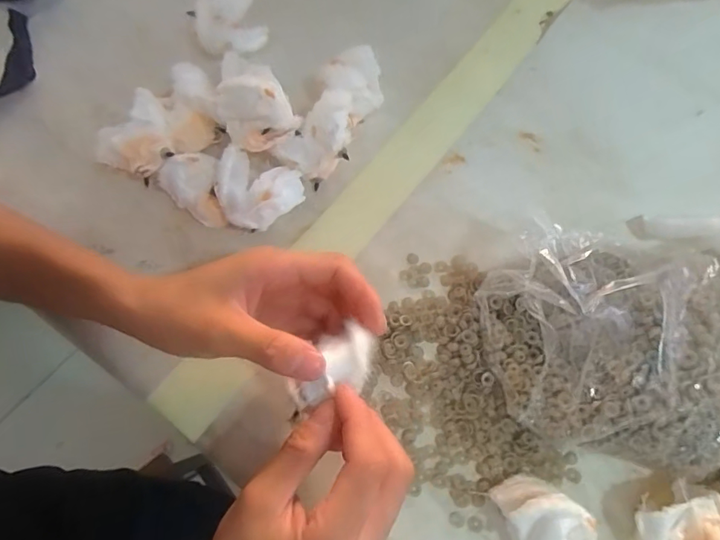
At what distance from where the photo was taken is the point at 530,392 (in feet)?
1.08

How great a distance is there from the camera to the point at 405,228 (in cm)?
38.3

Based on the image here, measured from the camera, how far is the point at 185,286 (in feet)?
0.92

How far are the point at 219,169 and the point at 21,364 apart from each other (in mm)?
924

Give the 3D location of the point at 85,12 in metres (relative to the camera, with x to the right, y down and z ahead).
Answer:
(-0.250, -0.233, 0.434)

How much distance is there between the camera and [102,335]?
0.34 metres

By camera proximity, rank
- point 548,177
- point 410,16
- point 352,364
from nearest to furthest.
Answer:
point 352,364
point 548,177
point 410,16

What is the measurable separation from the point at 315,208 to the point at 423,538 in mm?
249

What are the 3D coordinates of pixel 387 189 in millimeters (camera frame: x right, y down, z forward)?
(22, -65, 392)

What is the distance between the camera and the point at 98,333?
0.34m

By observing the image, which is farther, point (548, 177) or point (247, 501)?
point (548, 177)

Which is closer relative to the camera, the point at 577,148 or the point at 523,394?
the point at 523,394

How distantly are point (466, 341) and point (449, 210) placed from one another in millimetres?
108

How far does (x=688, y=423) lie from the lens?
11.75 inches

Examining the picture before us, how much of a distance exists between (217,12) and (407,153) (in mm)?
194

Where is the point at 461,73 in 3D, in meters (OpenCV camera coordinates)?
(0.089, -0.173, 0.427)

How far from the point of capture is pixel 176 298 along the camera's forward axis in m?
0.27

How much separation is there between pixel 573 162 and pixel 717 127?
0.13m

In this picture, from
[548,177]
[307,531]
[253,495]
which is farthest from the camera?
[548,177]

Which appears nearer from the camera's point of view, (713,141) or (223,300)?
(223,300)

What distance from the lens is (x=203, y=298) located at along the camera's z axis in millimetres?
269

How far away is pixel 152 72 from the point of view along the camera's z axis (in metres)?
0.42

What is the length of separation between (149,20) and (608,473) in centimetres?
52.7
